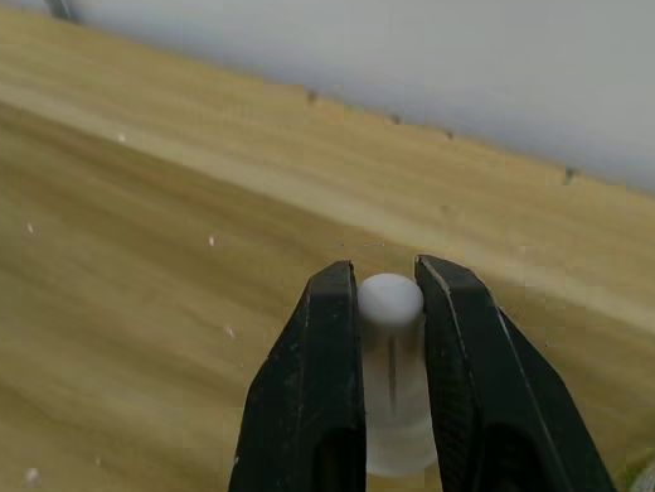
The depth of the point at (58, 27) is 21.3 cm.
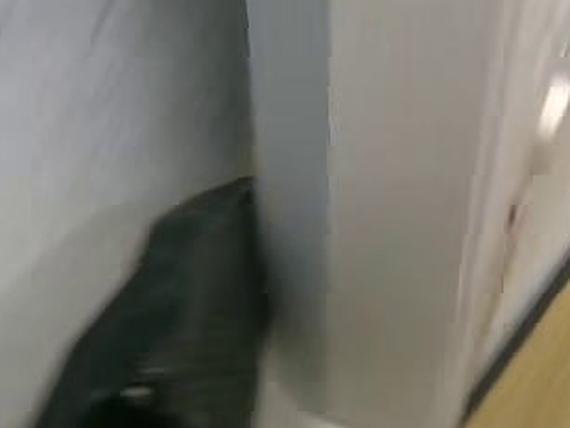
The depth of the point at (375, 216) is 7.9 cm.
